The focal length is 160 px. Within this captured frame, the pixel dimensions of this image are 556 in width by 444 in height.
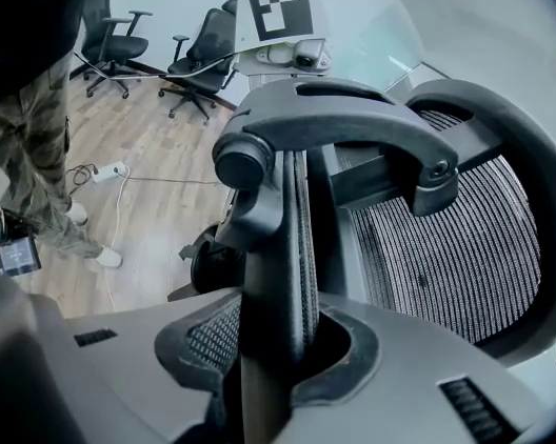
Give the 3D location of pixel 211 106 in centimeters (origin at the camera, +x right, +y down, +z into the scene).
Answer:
(-76.7, -133.4, 147.8)

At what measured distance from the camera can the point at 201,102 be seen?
1.393 m

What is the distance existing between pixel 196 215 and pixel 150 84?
63.65 inches

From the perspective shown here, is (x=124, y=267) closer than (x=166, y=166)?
Yes

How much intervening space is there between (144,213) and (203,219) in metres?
0.385

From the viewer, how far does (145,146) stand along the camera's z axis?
2.904 feet

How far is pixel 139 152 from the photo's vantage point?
84.4 centimetres

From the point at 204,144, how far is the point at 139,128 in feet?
1.906

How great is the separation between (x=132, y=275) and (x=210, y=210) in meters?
0.643

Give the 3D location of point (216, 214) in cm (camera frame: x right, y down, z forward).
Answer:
(-44.9, -5.4, 110.9)

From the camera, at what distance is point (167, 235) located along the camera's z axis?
84.1 cm

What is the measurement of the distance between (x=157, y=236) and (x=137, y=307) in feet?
1.361

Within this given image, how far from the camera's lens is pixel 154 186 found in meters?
0.863

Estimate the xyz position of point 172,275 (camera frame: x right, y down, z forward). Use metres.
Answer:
(-0.596, 0.316, 0.786)

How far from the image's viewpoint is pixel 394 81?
134.0 centimetres

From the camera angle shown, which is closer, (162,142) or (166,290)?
(166,290)

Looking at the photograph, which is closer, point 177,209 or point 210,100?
point 177,209

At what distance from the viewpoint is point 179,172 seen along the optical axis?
1016 mm

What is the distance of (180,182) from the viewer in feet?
3.276

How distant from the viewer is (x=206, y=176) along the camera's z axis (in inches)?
45.62

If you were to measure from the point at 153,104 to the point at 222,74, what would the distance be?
0.764 m

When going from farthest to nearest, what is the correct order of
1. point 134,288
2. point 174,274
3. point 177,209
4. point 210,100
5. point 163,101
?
point 210,100, point 163,101, point 177,209, point 174,274, point 134,288

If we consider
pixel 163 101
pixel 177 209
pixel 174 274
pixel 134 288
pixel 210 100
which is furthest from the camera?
pixel 210 100
